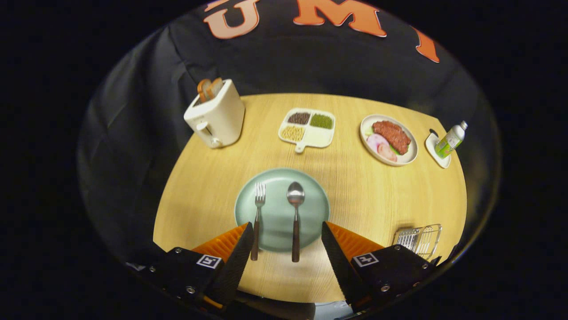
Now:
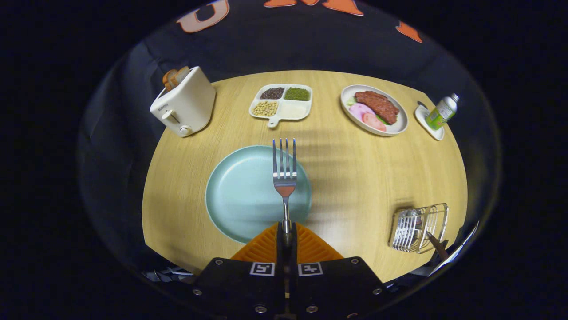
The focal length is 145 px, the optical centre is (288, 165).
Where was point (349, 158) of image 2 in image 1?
[363, 184]
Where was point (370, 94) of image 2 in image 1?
[386, 124]
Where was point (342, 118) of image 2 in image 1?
[360, 147]
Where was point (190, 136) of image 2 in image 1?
[219, 149]
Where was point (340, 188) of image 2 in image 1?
[352, 208]
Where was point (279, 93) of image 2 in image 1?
[305, 118]
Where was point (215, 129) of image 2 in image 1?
[245, 146]
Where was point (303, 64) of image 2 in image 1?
[327, 89]
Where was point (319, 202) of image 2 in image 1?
[333, 219]
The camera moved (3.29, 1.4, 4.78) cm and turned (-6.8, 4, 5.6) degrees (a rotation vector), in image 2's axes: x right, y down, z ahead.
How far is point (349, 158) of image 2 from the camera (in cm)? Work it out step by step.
Match in image 1: (363, 184)
Lens distortion: too large to triangulate
Estimated depth ~ 29.5 cm
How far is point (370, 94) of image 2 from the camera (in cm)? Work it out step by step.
Match in image 1: (386, 124)
Lens distortion: too large to triangulate
Estimated depth ~ 33.2 cm
